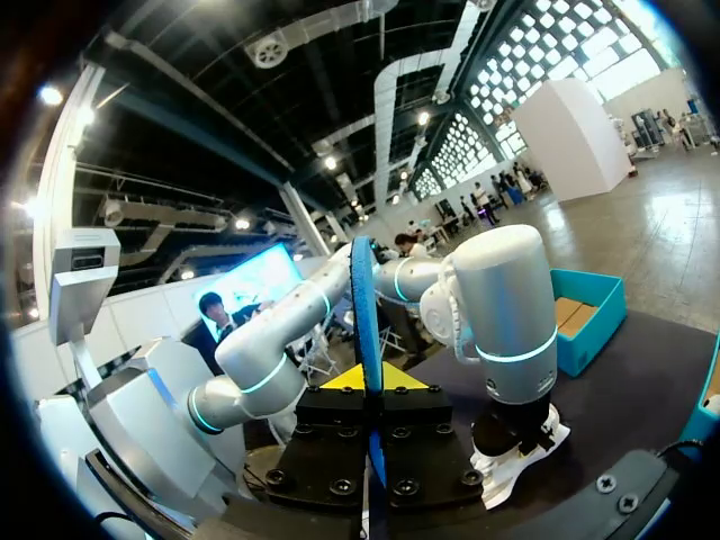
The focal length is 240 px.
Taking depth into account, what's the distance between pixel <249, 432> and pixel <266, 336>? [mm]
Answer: 2887 mm
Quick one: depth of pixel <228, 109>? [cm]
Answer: 282.4 cm
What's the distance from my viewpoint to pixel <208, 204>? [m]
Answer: 4.506 m
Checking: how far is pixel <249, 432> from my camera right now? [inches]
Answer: 85.2 in
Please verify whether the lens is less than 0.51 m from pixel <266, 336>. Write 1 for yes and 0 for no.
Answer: 1
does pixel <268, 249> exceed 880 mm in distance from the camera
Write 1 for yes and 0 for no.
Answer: 1
